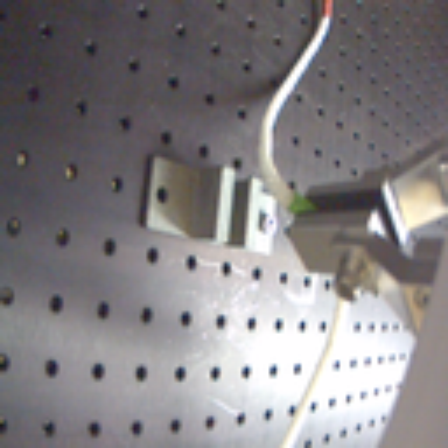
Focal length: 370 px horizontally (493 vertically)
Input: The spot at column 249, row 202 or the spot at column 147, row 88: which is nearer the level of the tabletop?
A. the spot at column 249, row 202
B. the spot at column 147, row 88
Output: B
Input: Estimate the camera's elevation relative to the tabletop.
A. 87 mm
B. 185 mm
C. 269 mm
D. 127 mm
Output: B
